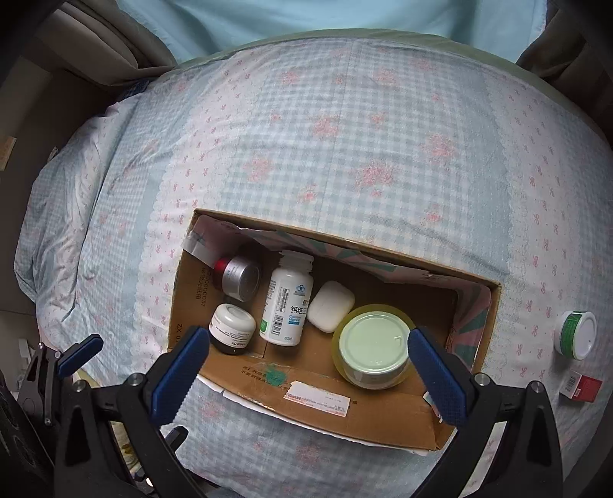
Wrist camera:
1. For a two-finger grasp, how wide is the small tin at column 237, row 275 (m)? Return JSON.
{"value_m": 0.06}
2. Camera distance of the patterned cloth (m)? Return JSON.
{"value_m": 0.27}
